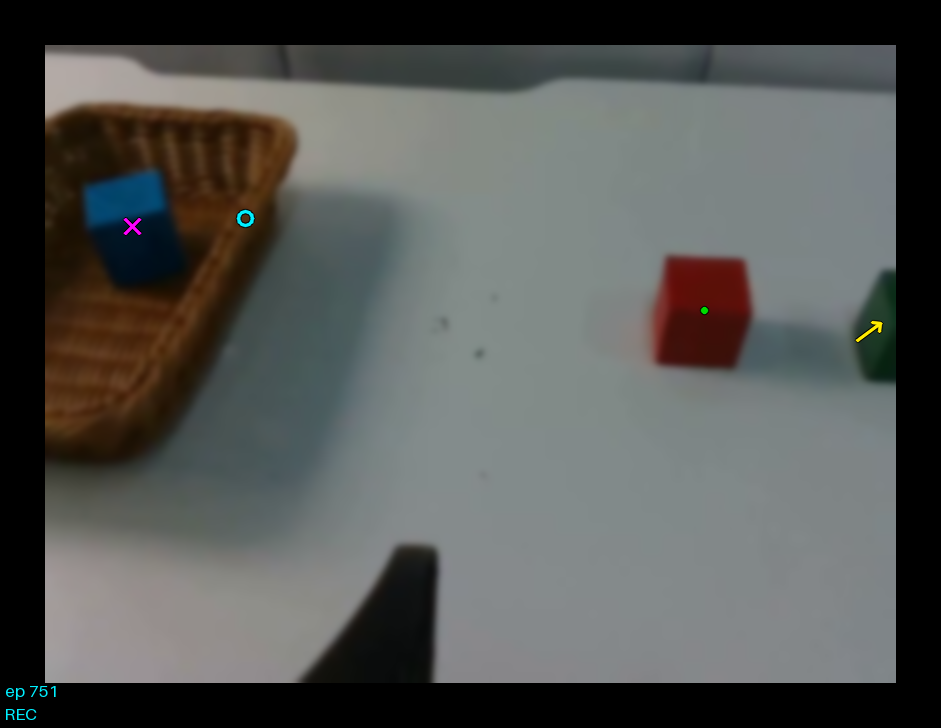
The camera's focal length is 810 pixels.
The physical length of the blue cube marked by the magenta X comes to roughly 7.2 cm.
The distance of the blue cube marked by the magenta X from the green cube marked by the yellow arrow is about 47.1 cm.
